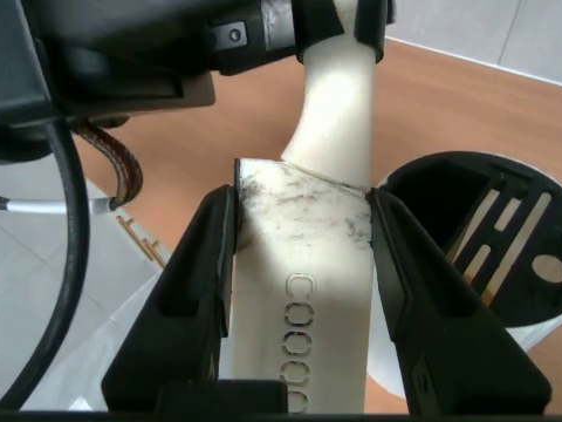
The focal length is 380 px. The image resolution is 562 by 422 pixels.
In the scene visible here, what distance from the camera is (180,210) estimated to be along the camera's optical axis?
578mm

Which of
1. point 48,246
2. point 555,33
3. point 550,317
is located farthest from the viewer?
point 48,246

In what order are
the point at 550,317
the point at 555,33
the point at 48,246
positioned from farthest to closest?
the point at 48,246 → the point at 555,33 → the point at 550,317

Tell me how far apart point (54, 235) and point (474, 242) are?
41.29 inches

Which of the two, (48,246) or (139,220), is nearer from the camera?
(139,220)

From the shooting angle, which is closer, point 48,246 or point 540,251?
point 540,251

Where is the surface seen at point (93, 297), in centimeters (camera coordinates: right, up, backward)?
(-58.9, -26.9, -117.9)

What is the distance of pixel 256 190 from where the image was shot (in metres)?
0.152

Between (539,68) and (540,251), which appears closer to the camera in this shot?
(540,251)

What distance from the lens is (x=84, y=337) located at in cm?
122.1

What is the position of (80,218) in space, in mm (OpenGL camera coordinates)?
(-74, -3, -138)

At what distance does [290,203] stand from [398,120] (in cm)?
52.4

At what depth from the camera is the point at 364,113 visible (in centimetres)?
16.0

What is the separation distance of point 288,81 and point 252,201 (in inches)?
25.16

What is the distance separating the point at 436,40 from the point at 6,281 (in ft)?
3.724

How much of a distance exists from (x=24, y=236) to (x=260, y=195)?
1.024 m

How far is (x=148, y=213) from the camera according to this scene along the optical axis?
58.7 cm

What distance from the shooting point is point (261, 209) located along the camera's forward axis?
149mm

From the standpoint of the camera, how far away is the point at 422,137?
1.921 ft

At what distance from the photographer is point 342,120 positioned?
15.9 cm

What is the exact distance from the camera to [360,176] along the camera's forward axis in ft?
0.518

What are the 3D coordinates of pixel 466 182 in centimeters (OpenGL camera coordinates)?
(14.2, 2.2, -29.4)

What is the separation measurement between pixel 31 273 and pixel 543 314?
3.724 feet
